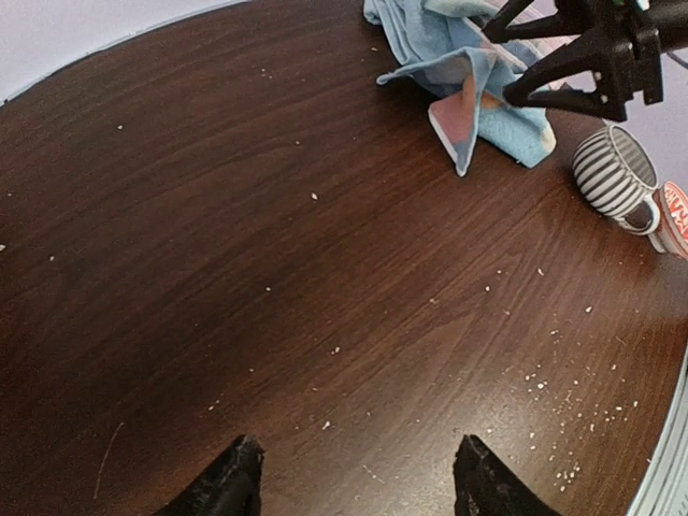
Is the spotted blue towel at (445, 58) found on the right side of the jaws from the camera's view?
Yes.
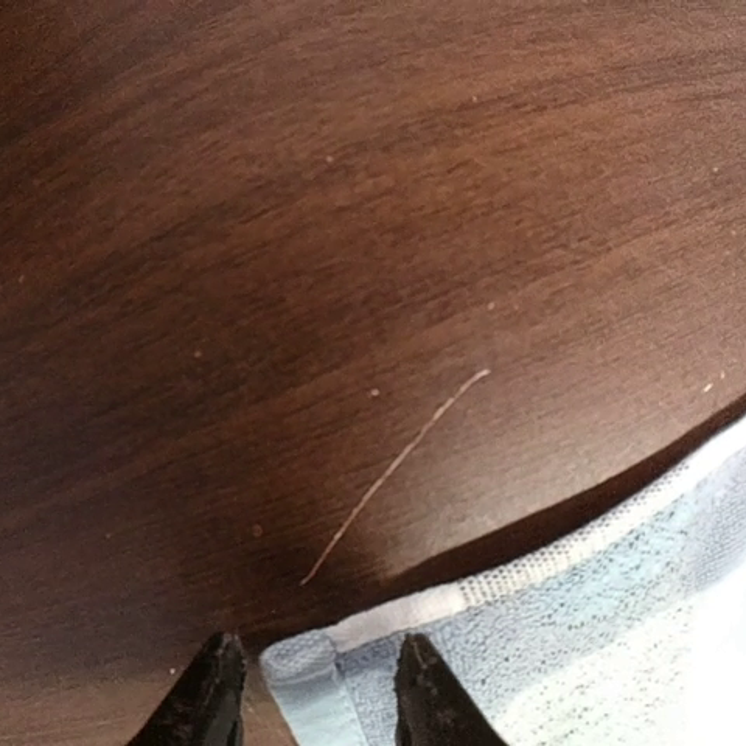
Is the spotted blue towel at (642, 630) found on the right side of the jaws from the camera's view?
Yes.
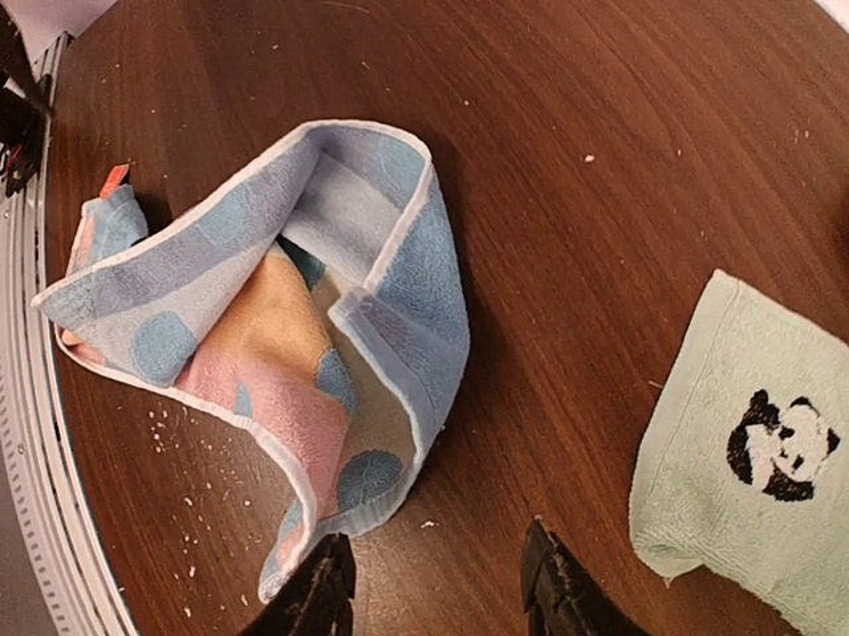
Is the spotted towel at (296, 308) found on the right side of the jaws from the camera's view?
No.
